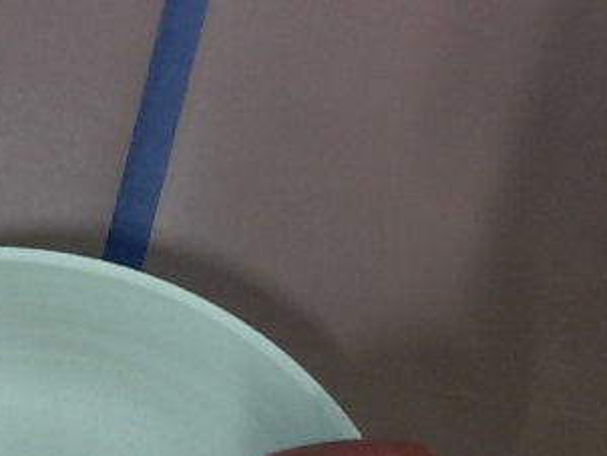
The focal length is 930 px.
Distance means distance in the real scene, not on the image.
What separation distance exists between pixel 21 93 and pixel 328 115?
75mm

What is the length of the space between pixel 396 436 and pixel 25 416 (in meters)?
0.093

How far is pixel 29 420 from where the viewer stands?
225 millimetres

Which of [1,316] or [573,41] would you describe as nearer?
[1,316]

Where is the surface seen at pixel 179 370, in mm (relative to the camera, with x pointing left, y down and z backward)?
(29, 34, -218)

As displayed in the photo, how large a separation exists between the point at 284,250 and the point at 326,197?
17 millimetres

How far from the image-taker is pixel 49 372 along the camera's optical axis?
8.71 inches

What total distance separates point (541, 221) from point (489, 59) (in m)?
0.043

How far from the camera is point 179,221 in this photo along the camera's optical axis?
231mm

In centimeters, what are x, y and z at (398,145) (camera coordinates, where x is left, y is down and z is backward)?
(-2.4, -2.0, -23.5)

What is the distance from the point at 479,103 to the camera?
0.236m

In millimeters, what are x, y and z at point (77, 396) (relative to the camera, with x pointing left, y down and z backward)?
(55, 41, -223)

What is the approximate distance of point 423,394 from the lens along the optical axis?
238 millimetres

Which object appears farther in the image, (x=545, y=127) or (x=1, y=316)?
(x=545, y=127)

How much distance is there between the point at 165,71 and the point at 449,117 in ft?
0.233

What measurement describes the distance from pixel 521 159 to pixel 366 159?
39 mm

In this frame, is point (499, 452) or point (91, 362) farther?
point (499, 452)

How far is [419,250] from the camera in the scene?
0.775 feet

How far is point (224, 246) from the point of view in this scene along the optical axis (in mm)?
232

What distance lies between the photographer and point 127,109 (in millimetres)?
229

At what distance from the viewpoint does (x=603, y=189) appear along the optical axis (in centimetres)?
24.0
